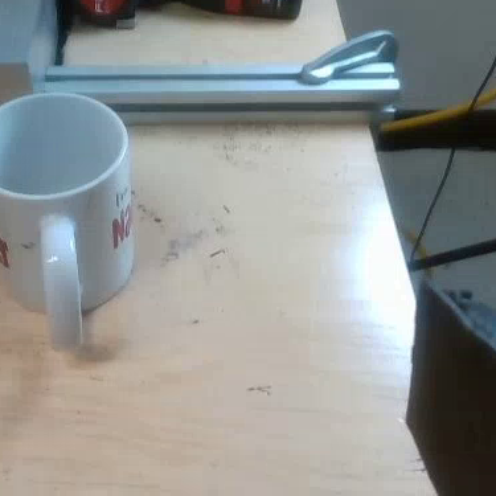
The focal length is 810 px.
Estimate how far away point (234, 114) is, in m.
0.567
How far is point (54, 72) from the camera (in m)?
0.568
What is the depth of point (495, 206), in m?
1.621
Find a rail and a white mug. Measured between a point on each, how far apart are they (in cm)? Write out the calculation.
Rail: at (221, 86), depth ≈ 55.7 cm
White mug: at (52, 208), depth ≈ 38.7 cm
Difference across the image ≈ 12.5 cm
Depth difference = 55.7 − 38.7 = 17.0 cm
Straight-line distance = √(difference across the image² + depth difference²) = √(12.5² + 17.0²) = 21.1 cm
